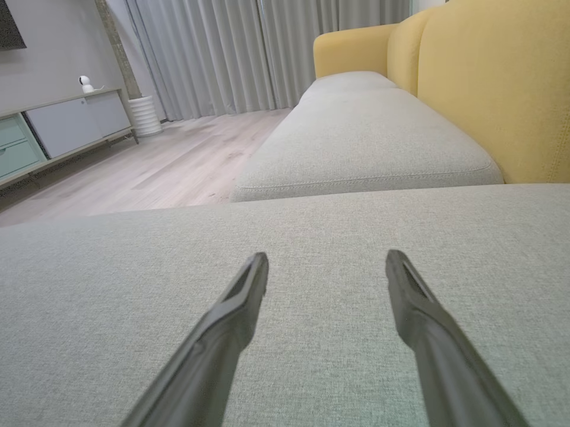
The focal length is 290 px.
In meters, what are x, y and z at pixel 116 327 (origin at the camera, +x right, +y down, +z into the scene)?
(-0.130, 0.088, 0.235)

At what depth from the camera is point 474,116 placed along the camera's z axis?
0.69 metres

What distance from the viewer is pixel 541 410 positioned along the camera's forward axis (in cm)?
12.4

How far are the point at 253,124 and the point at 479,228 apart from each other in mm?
2899

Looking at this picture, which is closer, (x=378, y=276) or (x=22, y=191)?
(x=378, y=276)

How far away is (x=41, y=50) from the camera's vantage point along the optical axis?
249.9cm

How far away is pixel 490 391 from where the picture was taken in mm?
49

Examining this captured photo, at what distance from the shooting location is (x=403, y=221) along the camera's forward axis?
0.975ft

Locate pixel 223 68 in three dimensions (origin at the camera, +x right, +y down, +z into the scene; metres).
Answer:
(-0.698, -1.677, 3.634)

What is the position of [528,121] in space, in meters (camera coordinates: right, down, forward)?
(0.423, -0.164, 0.468)

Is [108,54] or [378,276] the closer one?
[378,276]

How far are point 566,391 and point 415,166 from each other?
45.5 centimetres

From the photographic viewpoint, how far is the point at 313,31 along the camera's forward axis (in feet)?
10.72

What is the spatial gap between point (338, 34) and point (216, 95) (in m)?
1.81

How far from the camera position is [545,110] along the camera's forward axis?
0.43 metres

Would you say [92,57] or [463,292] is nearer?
[463,292]

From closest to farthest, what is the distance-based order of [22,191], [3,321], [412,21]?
[3,321]
[412,21]
[22,191]

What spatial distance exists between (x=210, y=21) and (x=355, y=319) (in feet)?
13.10

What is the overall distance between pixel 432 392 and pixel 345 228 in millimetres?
246

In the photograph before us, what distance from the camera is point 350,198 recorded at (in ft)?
1.29

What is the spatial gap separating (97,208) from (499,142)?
1.76 meters

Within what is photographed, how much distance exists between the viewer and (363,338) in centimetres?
18.1

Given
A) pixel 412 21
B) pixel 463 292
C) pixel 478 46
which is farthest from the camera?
pixel 412 21
